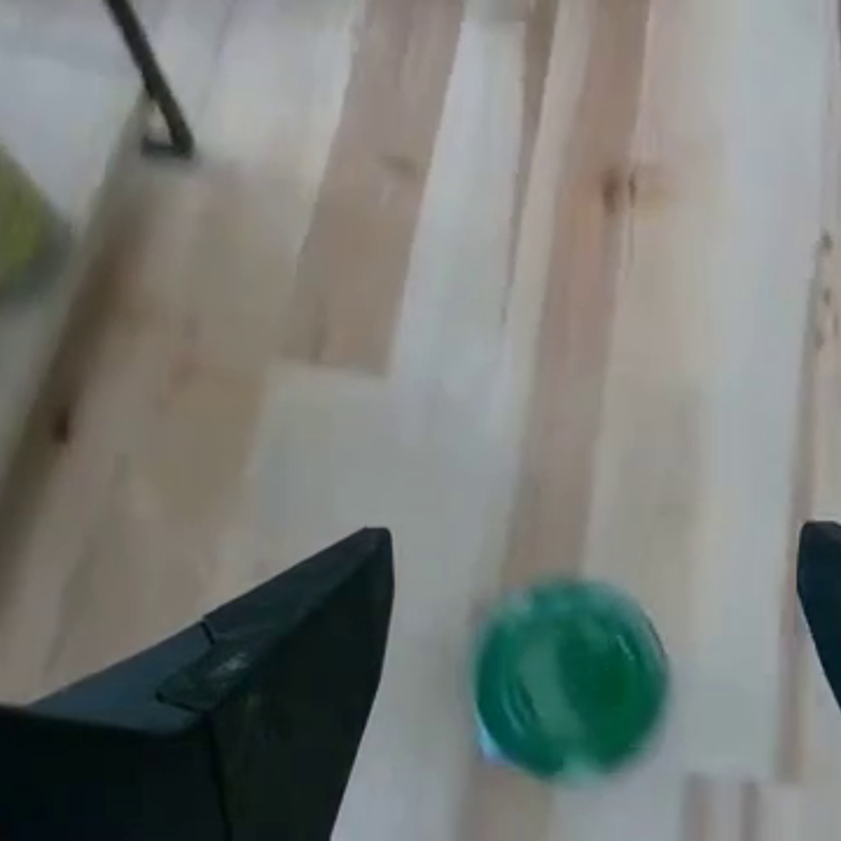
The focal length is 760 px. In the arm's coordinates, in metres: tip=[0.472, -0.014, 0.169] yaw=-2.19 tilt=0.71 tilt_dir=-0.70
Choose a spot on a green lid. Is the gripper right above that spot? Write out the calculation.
Green lid: pixel (568, 680)
Spot straight below the gripper: (549, 612)
Offset right in the image ≈ 0.005 m
Offset up in the image ≈ -0.015 m
Image right, in the arm's axes = (cos(yaw), sin(yaw)) = (cos(-2.19), sin(-2.19)) = (-0.580, -0.814)
Image up, in the arm's axes = (-sin(yaw), cos(yaw)) = (0.814, -0.580)
Move = offset right × image right + offset up × image up = 0.005 × (-0.580, -0.814) + (-0.015) × (0.814, -0.580) = (-0.015, 0.005) m
Target = tip + move = (0.472, -0.014) + (-0.015, 0.005) = (0.457, -0.009) m
Distance to move = √((-0.015)² + 0.005²) = 0.016 m
Lined up (within 0.02 m)? 0.016 < 0.02, so yes
